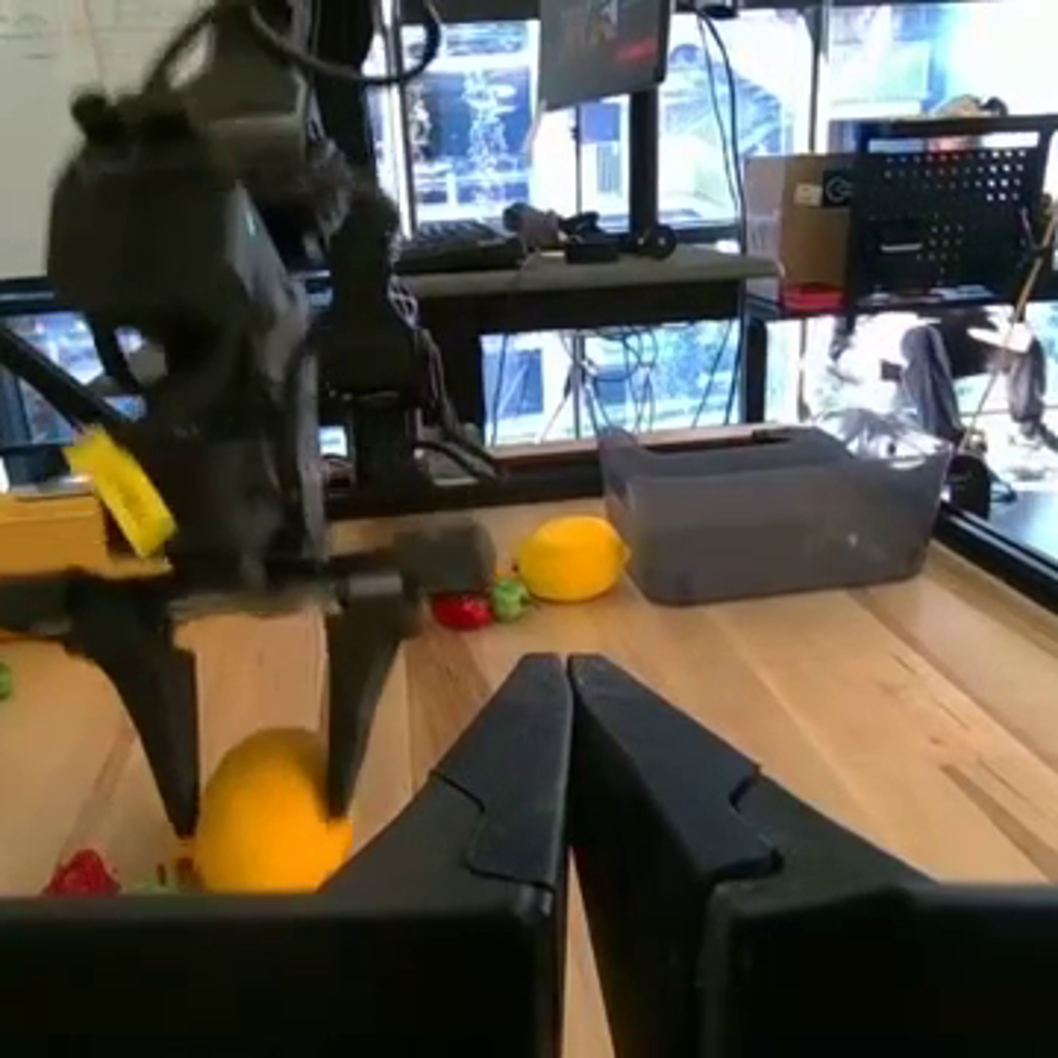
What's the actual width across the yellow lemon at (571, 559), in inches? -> approx. 2.6 inches
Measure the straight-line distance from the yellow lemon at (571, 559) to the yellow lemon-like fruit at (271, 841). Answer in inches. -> approx. 11.9 inches
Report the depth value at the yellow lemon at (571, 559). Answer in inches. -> approx. 22.8 inches
